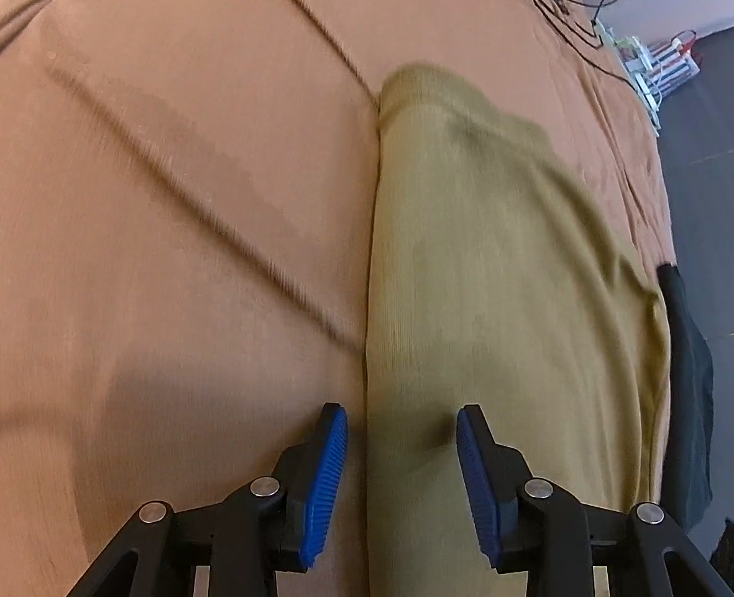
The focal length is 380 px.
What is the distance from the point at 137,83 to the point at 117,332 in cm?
8.2

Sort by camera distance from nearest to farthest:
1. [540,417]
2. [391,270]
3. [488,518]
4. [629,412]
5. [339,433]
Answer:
[488,518] → [339,433] → [391,270] → [540,417] → [629,412]

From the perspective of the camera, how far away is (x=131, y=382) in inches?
3.31

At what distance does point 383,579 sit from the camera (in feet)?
0.345

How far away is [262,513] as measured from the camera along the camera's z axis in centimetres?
6.9

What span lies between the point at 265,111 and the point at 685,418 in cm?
52.2

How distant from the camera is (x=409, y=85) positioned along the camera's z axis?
15.3 centimetres

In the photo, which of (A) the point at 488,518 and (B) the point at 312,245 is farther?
(B) the point at 312,245

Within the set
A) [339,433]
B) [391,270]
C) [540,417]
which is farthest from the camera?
[540,417]

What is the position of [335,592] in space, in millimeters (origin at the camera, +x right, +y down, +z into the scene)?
(-13, 98, 100)

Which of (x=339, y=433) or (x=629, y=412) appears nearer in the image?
(x=339, y=433)

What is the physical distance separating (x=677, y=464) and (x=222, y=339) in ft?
1.609

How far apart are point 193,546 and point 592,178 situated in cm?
38.6

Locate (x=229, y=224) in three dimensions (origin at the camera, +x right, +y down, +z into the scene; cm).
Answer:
(-4.2, -2.2, 10.8)

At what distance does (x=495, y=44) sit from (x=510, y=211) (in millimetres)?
194

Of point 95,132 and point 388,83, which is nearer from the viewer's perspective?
point 95,132

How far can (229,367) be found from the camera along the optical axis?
100mm

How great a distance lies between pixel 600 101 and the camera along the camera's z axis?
382 mm

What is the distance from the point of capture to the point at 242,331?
0.105m

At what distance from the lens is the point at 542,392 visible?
0.156m

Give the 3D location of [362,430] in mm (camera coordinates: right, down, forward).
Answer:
(-2, 44, 123)

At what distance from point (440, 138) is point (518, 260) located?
6.6 centimetres

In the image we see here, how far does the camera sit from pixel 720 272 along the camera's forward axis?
3.208ft
